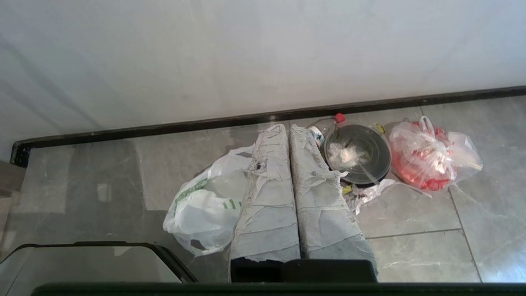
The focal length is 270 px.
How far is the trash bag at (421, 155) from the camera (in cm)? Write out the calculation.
Physical size ≈ 20.7 cm
Endpoints: (392, 168), (467, 136)
Apparent size = √((467 − 392)² + (168 − 136)²) = 82 px
Distance = focal length × physical size / apparent size = 270 × 20.7 / 82 = 68.2 cm
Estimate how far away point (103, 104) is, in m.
0.657
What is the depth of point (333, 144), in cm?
71.4
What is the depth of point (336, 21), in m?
0.487
